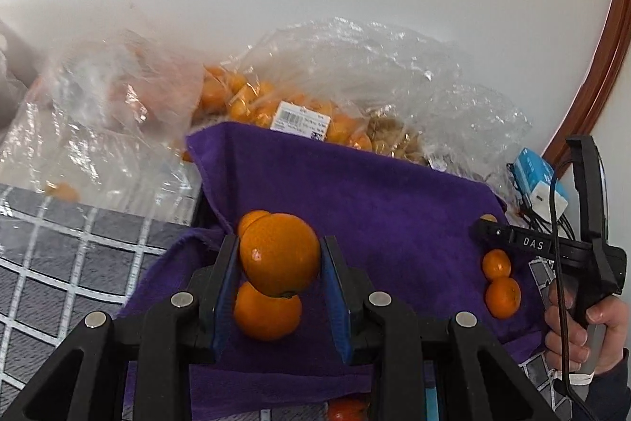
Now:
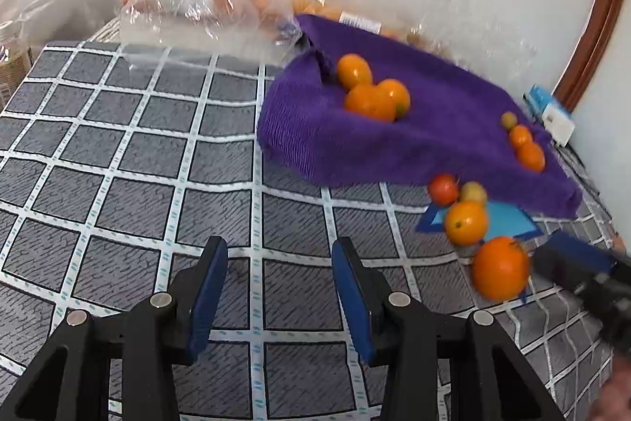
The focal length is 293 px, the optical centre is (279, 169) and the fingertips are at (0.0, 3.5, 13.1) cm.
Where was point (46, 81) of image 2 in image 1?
out of view
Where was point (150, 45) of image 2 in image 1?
[30, 194]
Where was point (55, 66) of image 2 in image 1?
out of view
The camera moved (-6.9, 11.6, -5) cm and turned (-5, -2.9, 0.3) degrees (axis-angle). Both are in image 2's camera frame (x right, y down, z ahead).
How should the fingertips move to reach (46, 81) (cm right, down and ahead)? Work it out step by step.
In image 1: out of view, so can't triangulate
Depth ~ 17.4 cm
Right of the camera ~ -19.0 cm
Down from the camera ~ -7.1 cm
Offset = (right, down, depth) - fingertips = (-19.0, -7.1, 17.4) - (0.0, 3.5, 13.1) = (-19.0, -10.6, 4.3) cm
Between the fingers? no
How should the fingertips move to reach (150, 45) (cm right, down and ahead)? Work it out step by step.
In image 1: (30, 194)
Lens distortion: too large to triangulate
Depth ~ 22.4 cm
Right of the camera ~ -11.4 cm
Down from the camera ~ -10.9 cm
Offset = (right, down, depth) - fingertips = (-11.4, -10.9, 22.4) - (0.0, 3.5, 13.1) = (-11.4, -14.4, 9.3) cm
Between the fingers? no
